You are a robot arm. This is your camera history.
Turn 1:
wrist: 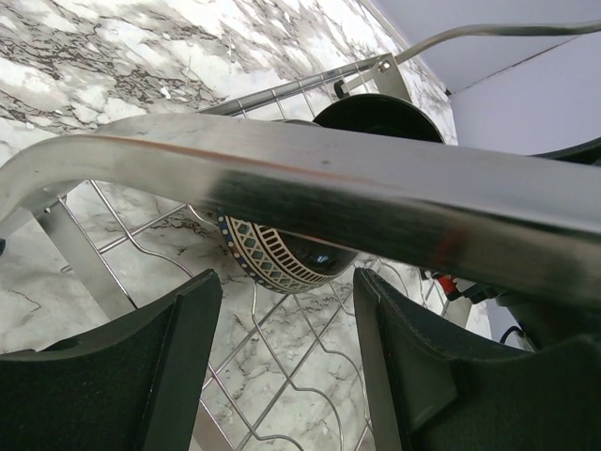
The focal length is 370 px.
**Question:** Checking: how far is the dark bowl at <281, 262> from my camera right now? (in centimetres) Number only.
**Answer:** 18.9

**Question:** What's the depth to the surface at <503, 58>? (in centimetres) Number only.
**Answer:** 74.6

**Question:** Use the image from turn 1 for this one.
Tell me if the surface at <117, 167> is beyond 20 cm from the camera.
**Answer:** No

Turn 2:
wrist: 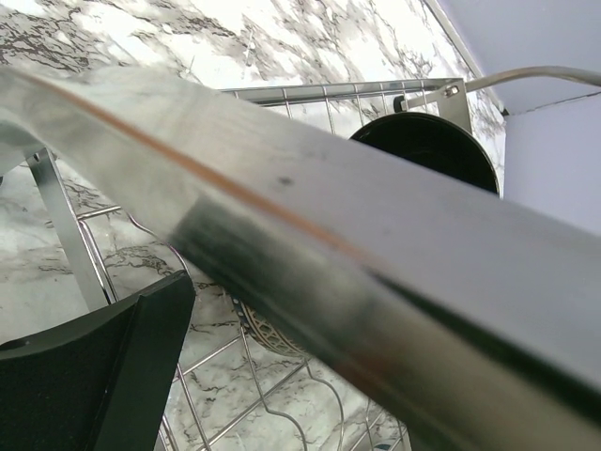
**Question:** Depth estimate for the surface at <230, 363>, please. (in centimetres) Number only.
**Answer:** 24.5

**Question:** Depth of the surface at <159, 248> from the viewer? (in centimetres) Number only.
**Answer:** 21.3

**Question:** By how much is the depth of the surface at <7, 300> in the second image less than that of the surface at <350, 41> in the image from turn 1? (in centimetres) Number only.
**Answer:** 33.0

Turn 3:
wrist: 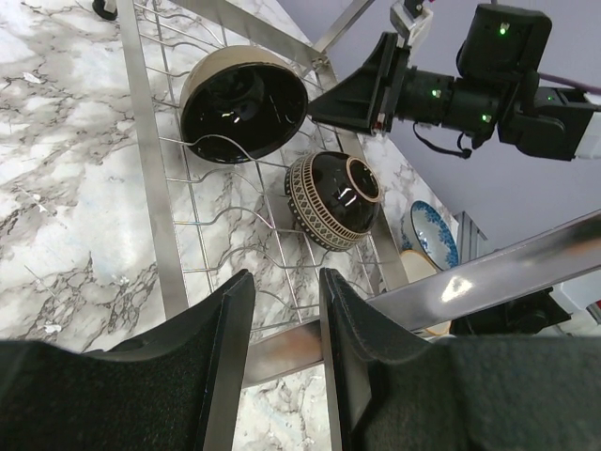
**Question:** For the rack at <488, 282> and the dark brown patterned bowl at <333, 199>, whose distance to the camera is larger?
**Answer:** dark brown patterned bowl

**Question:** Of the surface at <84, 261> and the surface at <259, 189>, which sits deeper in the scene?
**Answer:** surface at <259, 189>

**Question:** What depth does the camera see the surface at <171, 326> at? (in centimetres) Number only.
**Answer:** 8.7

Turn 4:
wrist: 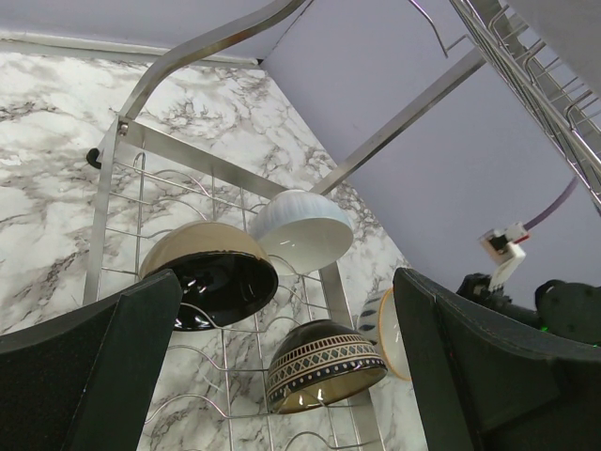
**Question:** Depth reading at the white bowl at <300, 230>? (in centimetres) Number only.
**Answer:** 37.6

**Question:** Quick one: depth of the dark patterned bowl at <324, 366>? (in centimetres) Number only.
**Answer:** 29.0

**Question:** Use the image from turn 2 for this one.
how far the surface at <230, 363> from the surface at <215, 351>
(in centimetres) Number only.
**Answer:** 1.5

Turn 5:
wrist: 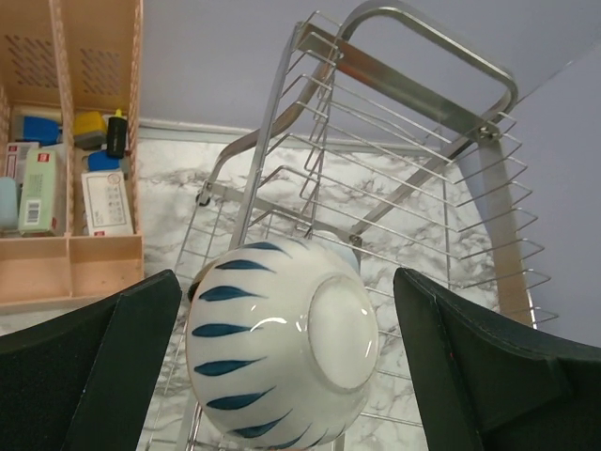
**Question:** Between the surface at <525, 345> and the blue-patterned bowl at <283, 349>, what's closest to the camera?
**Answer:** surface at <525, 345>

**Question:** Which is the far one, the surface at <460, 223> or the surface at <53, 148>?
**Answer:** surface at <460, 223>

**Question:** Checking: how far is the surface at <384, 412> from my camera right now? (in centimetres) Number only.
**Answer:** 60.6

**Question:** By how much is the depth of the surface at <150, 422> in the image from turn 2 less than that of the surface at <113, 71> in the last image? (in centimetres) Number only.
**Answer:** 42.6

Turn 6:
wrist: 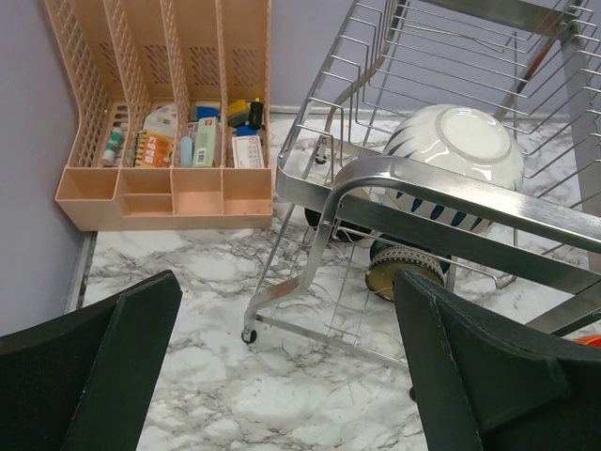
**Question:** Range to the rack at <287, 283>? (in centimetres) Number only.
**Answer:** 37.3

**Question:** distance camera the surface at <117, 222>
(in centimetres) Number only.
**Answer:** 60.2

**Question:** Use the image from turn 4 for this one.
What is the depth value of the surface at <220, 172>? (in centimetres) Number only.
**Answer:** 42.9

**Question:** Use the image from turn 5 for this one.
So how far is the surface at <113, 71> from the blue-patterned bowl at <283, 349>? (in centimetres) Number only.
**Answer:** 54.4

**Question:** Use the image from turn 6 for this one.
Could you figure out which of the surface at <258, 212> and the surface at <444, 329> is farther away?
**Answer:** surface at <258, 212>

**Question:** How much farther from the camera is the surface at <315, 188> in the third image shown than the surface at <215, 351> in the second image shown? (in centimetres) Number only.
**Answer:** 11.8

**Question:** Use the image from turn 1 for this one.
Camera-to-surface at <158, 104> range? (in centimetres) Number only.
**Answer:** 25.0

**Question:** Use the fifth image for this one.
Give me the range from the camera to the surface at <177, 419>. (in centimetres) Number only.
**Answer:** 47.9

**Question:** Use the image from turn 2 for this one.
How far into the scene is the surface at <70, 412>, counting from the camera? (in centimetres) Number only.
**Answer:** 7.0

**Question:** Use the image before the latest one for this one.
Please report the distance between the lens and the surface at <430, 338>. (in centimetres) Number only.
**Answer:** 10.9

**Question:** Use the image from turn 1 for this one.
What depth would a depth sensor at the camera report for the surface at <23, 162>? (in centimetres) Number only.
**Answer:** 8.0

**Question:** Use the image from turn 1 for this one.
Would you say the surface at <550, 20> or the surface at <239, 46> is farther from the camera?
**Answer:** surface at <550, 20>

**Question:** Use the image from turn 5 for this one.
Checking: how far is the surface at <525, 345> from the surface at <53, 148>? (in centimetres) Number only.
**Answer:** 62.7

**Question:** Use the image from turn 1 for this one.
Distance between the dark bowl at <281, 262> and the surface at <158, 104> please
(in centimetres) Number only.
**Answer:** 14.8

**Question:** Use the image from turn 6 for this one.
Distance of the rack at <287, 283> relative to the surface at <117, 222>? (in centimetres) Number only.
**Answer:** 37.5

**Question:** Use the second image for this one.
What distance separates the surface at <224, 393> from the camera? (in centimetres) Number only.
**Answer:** 24.1

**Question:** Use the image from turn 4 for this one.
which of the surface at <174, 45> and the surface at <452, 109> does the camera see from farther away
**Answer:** surface at <452, 109>

